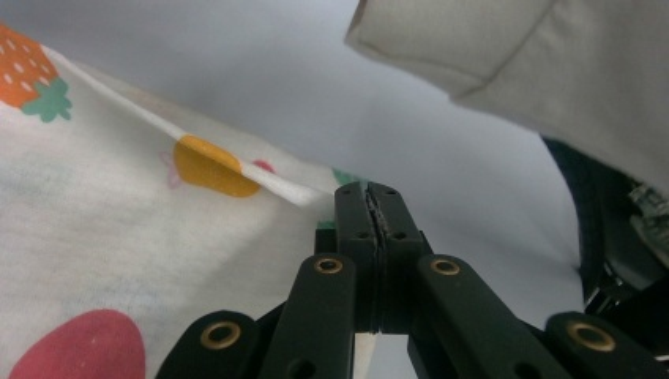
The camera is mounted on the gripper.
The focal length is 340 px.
From where the picture was taken, the hem @ (237, 169) is about 0.133 m away.
The estimated depth of the surface at (52, 152) from the camera is 0.098 m.
The photo places the surface at (393, 318) at a depth of 0.083 m.
When the surface at (234, 221) and the surface at (305, 294) are compared by camera distance, the farther is the surface at (234, 221).
From where the picture was taken, the surface at (467, 275) is about 0.070 m away.
